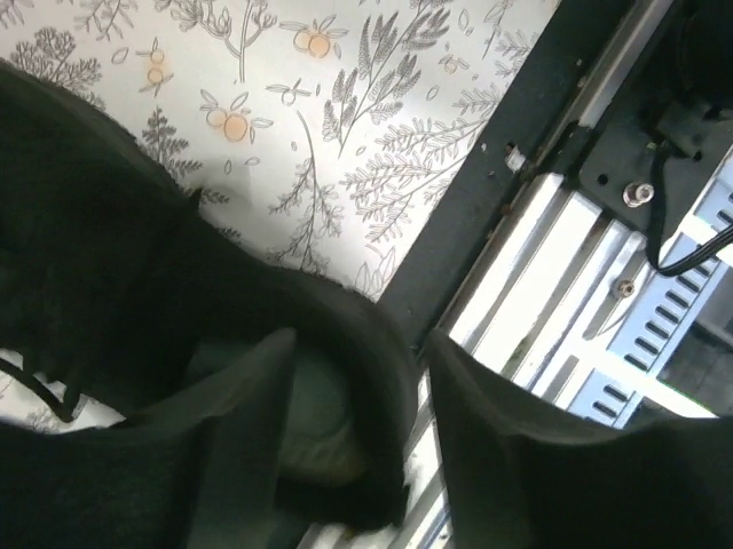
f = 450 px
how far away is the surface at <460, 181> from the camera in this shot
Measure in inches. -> 9.8 inches, roughly.
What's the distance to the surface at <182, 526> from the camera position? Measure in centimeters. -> It's 6.3 centimeters away.
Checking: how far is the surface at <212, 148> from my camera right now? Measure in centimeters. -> Close to 21.9 centimeters.
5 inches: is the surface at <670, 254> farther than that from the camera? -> yep
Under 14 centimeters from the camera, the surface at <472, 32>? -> nope
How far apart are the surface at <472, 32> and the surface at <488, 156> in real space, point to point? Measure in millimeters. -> Looks like 65 millimeters.
